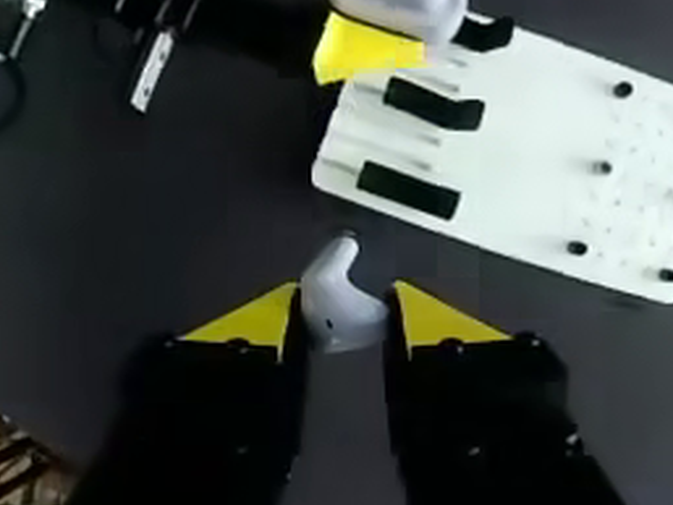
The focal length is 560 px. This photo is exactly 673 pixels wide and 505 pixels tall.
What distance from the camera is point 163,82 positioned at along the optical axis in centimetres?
40.8

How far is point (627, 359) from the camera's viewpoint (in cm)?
38.2

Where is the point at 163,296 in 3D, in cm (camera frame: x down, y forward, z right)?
(4.0, 42.2, -13.4)

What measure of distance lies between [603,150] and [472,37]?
12.7cm

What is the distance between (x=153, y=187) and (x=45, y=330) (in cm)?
17.1

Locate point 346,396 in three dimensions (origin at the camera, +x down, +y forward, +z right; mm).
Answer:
(110, 410, 7)

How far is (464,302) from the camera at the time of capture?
0.39 metres

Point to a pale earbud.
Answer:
(336, 291)

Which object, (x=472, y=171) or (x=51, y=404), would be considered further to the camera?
(x=51, y=404)

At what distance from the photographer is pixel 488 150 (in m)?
0.38

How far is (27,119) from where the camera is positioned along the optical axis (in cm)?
42.8

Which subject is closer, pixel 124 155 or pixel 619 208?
pixel 619 208

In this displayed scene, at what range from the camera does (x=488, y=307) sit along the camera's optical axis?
0.39 meters

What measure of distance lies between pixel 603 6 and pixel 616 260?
0.20 meters

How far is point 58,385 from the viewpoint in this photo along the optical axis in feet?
1.46

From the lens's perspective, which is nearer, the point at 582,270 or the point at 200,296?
the point at 582,270

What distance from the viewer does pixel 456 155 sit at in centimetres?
37.9

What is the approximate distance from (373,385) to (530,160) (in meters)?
0.20
